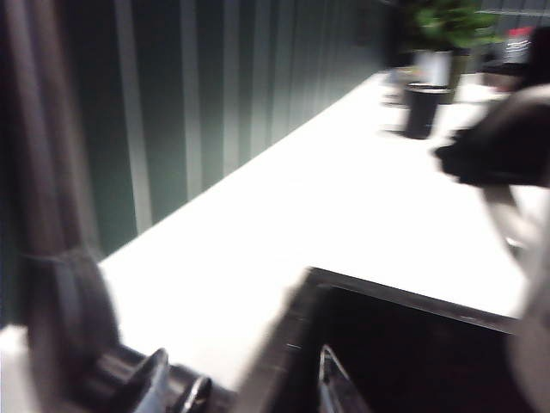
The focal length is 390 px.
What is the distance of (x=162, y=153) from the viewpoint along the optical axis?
1.098 feet

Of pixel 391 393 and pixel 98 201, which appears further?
pixel 391 393

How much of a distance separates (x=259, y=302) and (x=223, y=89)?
0.718ft

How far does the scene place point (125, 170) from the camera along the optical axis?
11.65 inches

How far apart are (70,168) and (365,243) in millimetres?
369

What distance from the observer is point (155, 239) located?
34.2 cm

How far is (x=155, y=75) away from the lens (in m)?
0.304

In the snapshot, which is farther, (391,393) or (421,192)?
(421,192)

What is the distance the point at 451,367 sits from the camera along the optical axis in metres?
0.356

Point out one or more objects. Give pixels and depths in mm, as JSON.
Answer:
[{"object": "potted plant", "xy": [443, 34], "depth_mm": 1378}]

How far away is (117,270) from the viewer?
0.299 metres

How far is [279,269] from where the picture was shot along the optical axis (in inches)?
15.76

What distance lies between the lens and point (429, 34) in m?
1.405

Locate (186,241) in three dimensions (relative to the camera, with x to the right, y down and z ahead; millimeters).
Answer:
(-94, 33, 383)

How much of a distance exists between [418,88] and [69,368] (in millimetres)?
843

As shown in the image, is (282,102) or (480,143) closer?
(480,143)

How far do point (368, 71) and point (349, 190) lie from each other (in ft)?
2.502

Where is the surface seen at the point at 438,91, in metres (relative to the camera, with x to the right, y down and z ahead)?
(0.331, -0.246, 0.831)
